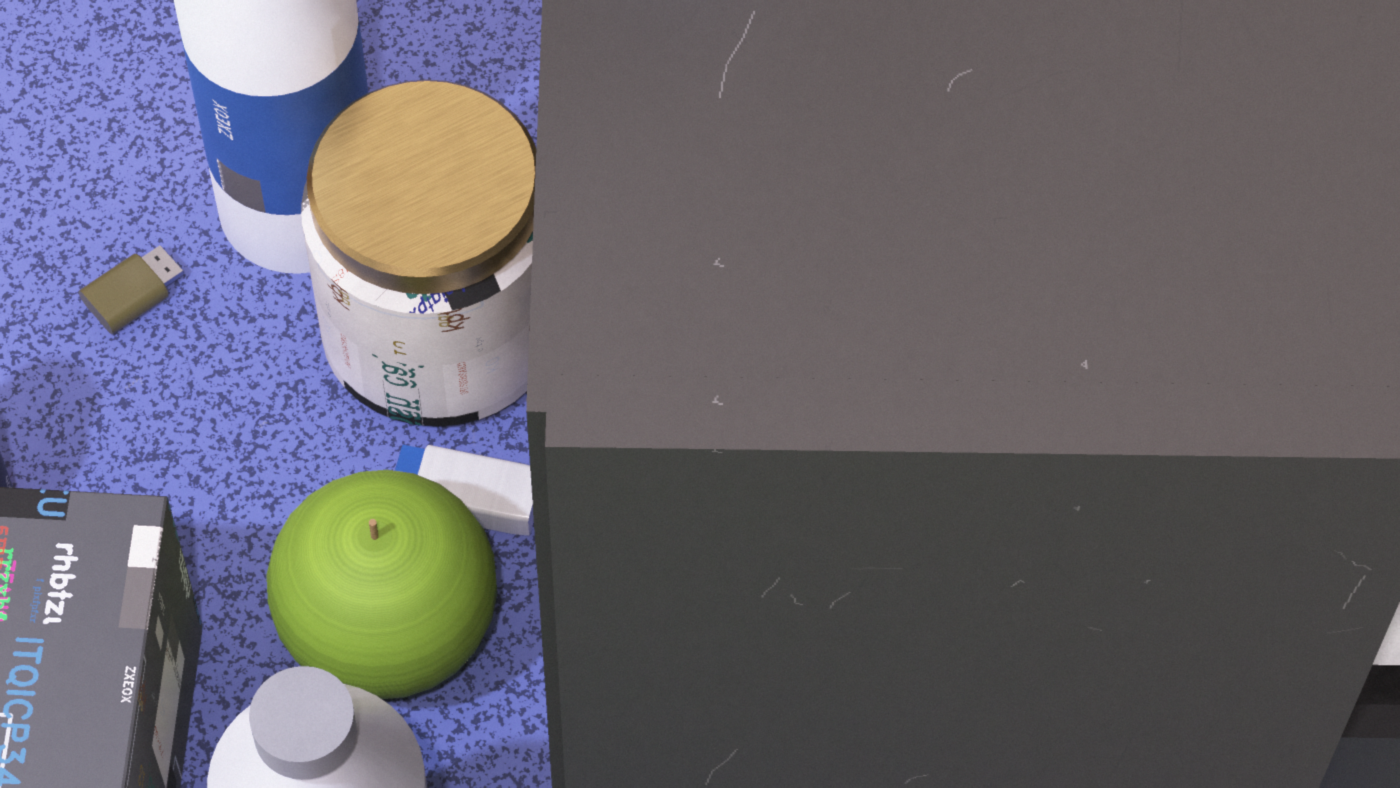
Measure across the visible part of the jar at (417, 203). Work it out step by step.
Actual span ≈ 12.5 cm
Endpoints: (409, 423), (422, 80)
Span in the image = √((422 − 409)² + (423 − 80)²) = 343 px
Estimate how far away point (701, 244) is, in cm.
61.3
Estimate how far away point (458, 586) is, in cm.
112.9
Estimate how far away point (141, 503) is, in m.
1.097
